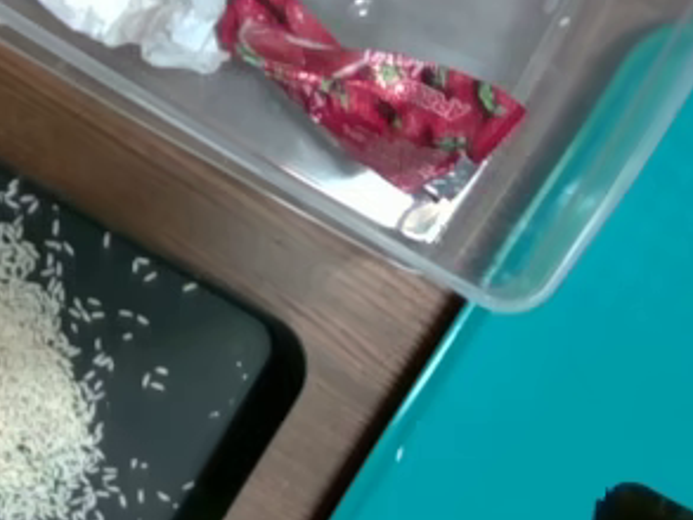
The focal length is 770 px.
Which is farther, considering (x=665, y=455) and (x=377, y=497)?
(x=665, y=455)

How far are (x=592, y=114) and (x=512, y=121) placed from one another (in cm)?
8.6

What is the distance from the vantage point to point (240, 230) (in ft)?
1.17

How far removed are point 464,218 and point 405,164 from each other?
8.2 cm

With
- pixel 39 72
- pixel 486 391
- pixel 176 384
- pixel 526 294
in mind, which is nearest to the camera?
pixel 526 294

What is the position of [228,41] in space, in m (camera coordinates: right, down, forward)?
(-0.051, -0.093, 0.323)

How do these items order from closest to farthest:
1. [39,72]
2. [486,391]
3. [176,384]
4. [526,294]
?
[526,294] < [39,72] < [176,384] < [486,391]

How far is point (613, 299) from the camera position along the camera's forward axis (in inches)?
15.59

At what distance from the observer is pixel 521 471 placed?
39.6 centimetres

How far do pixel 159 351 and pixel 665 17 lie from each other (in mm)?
278

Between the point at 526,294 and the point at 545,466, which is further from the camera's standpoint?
the point at 545,466

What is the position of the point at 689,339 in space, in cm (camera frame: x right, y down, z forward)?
(16.6, 3.9, 40.7)

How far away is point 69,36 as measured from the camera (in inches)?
12.76

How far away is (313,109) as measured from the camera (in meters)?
0.32

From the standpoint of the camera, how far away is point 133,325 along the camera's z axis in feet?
1.14

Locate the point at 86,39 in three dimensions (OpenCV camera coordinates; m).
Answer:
(-0.115, -0.098, 0.326)

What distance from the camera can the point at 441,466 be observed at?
387 millimetres

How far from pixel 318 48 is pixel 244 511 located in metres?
0.22

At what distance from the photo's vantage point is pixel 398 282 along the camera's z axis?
37.6 centimetres

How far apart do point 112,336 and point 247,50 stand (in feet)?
0.47

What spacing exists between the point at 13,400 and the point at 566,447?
269 mm

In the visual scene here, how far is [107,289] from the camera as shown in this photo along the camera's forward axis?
0.34 m

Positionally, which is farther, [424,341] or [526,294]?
[424,341]
